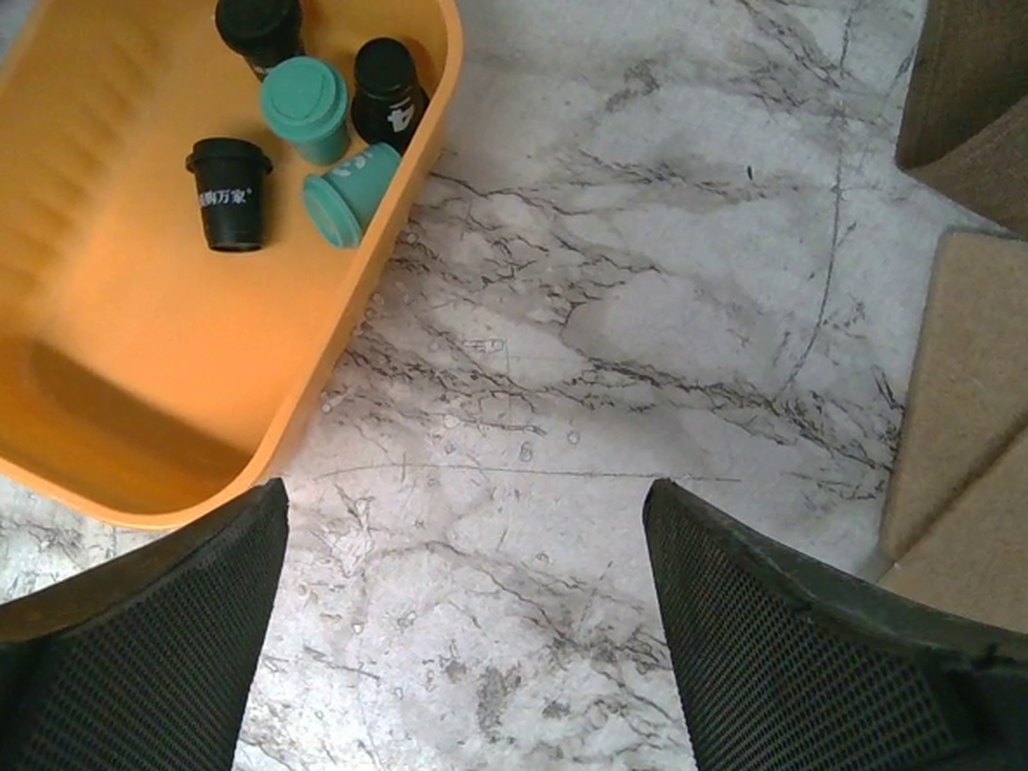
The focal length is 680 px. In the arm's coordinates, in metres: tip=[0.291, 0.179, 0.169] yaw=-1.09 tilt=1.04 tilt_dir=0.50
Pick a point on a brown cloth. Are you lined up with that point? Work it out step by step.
Brown cloth: pixel (968, 33)
Going straight down, the gripper lands at: (475, 516)
Error right in the picture ≈ 0.221 m
Error up in the picture ≈ 0.213 m
Picture right, in the arm's axes = (cos(yaw), sin(yaw)) = (cos(-1.09), sin(-1.09)) = (0.462, -0.887)
Picture up, in the arm's axes = (-sin(yaw), cos(yaw)) = (0.887, 0.462)
Move = error right * picture right + error up * picture up = 0.221 * (0.462, -0.887) + 0.213 * (0.887, 0.462) = (0.291, -0.098) m
New position = tip + move = (0.291, 0.179) + (0.291, -0.098) = (0.582, 0.081) m
Length of the move = sqrt(0.291^2 + (-0.098)^2) = 0.307 m
Lined up (within 0.02 m)? 0.307 >= 0.02, so no
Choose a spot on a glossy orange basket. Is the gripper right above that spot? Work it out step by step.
Glossy orange basket: pixel (131, 369)
Going straight down, the gripper lands at: (475, 516)
Error right in the picture ≈ -0.158 m
Error up in the picture ≈ 0.067 m
Picture right, in the arm's axes = (cos(yaw), sin(yaw)) = (cos(-1.09), sin(-1.09)) = (0.462, -0.887)
Picture up, in the arm's axes = (-sin(yaw), cos(yaw)) = (0.887, 0.462)
Move = error right * picture right + error up * picture up = -0.158 * (0.462, -0.887) + 0.067 * (0.887, 0.462) = (-0.014, 0.171) m
New position = tip + move = (0.291, 0.179) + (-0.014, 0.171) = (0.277, 0.350) m
Length of the move = sqrt((-0.014)^2 + 0.171^2) = 0.172 m
Lined up (within 0.02 m)? 0.172 >= 0.02, so no
